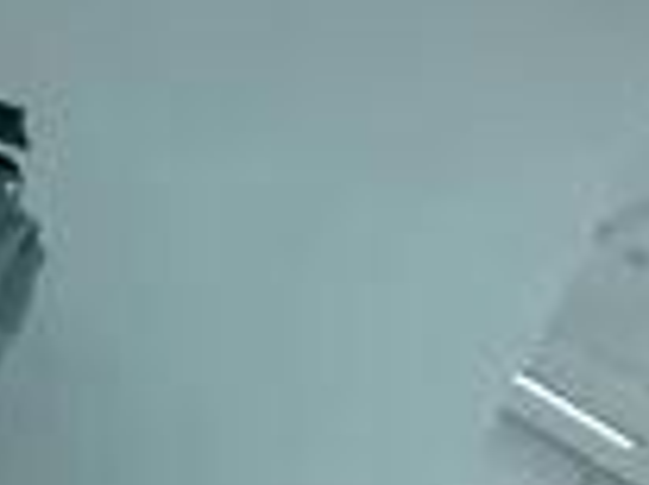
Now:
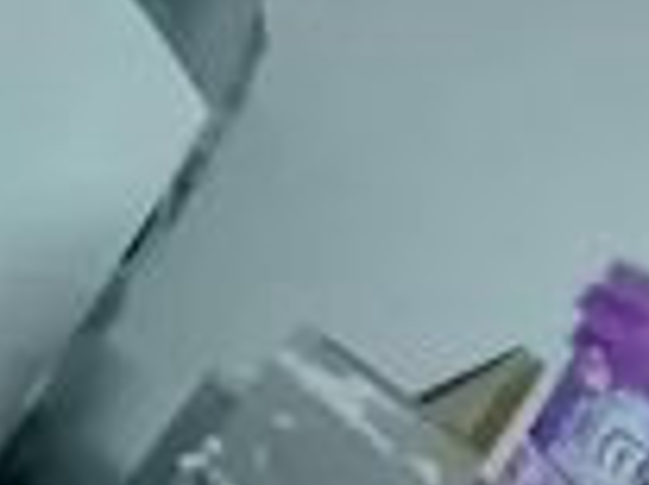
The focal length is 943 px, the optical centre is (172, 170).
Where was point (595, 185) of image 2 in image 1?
[400, 361]
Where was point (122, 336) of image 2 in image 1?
out of view
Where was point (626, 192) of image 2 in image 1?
[426, 372]
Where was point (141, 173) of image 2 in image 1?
out of view
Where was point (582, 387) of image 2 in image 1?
out of view
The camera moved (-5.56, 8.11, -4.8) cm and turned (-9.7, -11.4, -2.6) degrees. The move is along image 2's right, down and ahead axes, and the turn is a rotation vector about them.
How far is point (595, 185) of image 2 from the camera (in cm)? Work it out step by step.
Match in image 1: (400, 361)
Lens distortion: too large to triangulate
Depth by eye ≈ 168.8 cm
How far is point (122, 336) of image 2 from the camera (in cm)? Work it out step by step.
Match in image 1: out of view, so can't triangulate
Depth by eye ≈ 180.1 cm
